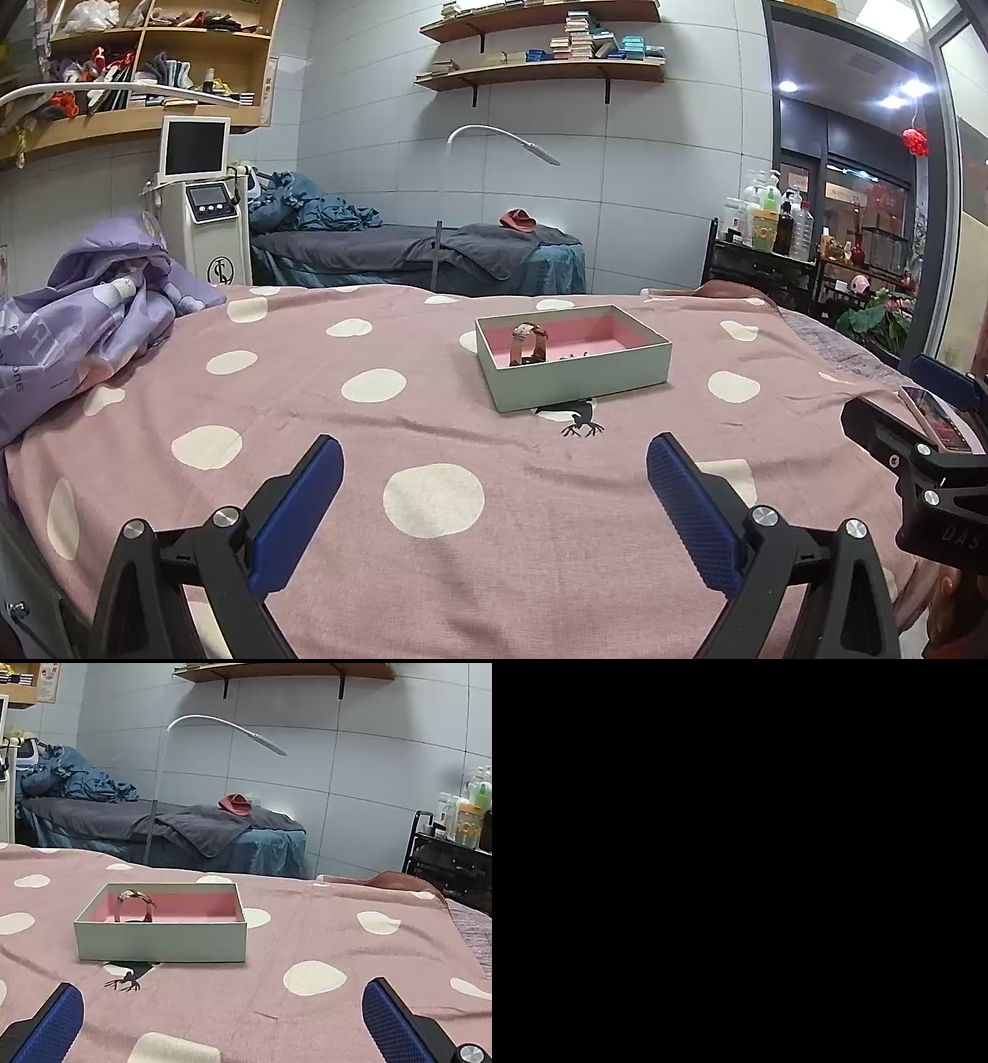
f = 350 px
Find the distance between the point at 92,895 and the camera.
54.4 cm
how far away is the point at 264,950 from the point at 194,1039
18.4 cm
Which is the closer of the two, the point at 194,1039 or the point at 149,784?
the point at 194,1039
How far does the point at 458,745 sit from the point at 92,895?
142.7 cm
Estimate the camera's range to the point at 458,745.
120.3 cm
What distance is the point at 264,950 from the camera at?
41.6 cm
Of the point at 119,872 and the point at 60,765, which lies nearer to the camera?
the point at 119,872
Distance of the point at 60,765 relative to the point at 119,872?
159.1 cm
